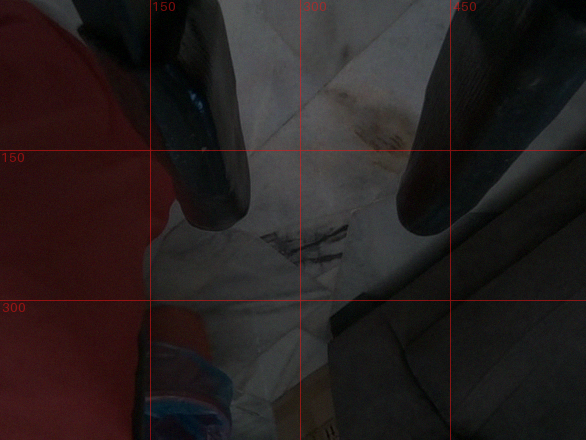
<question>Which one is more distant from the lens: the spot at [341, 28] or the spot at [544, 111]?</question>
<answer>the spot at [341, 28]</answer>
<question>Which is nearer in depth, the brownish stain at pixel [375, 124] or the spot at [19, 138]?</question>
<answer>the spot at [19, 138]</answer>
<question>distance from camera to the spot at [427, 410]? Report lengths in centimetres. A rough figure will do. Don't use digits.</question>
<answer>sixty-six centimetres</answer>
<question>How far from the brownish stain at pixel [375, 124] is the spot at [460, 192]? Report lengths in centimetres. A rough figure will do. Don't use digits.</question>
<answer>sixty-seven centimetres</answer>
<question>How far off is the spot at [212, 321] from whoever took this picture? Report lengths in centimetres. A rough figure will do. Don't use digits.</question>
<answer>ninety centimetres</answer>
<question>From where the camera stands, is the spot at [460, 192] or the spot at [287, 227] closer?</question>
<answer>the spot at [460, 192]</answer>
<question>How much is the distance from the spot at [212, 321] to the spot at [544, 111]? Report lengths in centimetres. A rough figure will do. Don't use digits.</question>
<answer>ninety-two centimetres</answer>
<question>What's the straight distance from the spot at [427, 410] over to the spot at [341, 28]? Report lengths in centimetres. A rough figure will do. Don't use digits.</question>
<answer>sixty-nine centimetres</answer>
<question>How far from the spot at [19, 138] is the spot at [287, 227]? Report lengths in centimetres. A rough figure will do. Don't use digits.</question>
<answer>fifty-three centimetres</answer>
